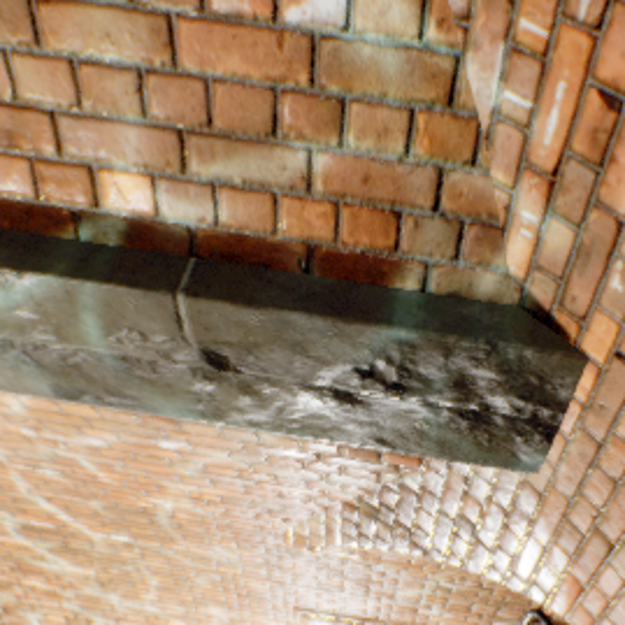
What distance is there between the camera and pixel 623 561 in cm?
202

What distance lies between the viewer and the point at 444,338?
6.25 ft

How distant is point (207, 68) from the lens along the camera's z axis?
6.03 feet

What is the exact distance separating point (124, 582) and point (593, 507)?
3.65 meters

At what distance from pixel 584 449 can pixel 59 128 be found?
1590 mm

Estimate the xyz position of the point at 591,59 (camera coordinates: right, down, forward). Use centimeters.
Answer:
(54, -47, 150)

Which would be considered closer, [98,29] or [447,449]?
[98,29]

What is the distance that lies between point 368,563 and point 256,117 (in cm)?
278

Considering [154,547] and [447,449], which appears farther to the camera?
[154,547]

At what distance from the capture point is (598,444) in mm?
1943

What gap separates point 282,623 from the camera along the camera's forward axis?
4805mm

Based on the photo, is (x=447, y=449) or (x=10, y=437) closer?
(x=447, y=449)

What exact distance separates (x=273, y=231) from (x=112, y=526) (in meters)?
2.84

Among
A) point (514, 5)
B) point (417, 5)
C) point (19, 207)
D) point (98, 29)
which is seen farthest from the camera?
point (19, 207)

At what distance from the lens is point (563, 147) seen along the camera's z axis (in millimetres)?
1633

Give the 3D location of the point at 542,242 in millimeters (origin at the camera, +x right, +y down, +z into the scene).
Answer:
(556, -155, 1798)

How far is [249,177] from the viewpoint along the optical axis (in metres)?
1.95

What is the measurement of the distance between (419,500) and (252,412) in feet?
3.21

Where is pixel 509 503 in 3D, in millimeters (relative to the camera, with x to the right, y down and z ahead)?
(685, 661, 2442)

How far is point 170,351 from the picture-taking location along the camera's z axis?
218 centimetres

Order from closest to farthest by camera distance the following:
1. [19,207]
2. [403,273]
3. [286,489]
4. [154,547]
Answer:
[403,273] < [19,207] < [286,489] < [154,547]

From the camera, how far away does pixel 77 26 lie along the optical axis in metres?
1.86

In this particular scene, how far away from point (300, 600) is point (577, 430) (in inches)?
120
